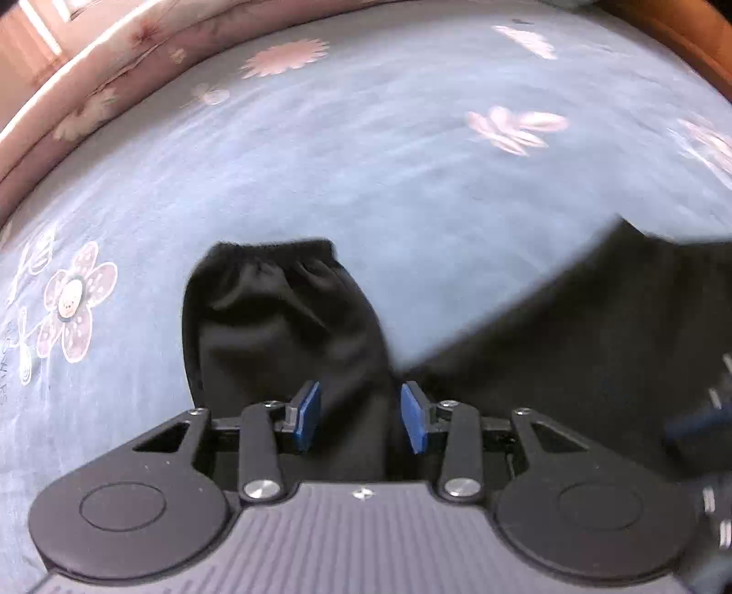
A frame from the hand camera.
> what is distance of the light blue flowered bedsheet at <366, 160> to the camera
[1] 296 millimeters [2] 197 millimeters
1
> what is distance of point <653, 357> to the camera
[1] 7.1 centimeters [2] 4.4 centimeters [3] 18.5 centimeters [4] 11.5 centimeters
3
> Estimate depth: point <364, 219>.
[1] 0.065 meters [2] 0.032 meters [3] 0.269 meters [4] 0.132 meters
3
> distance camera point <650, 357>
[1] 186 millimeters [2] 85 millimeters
1
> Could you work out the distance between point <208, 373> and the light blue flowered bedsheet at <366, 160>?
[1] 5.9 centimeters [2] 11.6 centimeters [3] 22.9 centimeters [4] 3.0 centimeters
3
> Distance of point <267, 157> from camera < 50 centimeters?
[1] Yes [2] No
1
